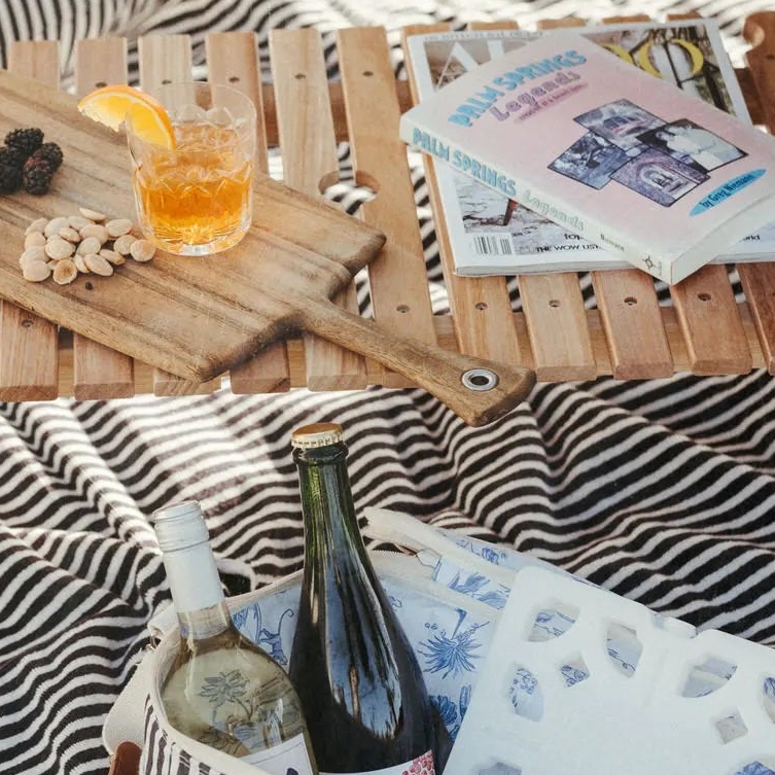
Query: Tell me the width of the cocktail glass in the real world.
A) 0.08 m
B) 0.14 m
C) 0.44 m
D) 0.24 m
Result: A
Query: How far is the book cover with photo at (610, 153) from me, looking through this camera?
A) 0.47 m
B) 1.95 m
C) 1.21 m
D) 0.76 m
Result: B
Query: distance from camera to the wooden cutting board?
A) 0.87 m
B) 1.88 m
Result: B
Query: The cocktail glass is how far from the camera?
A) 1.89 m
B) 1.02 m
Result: A
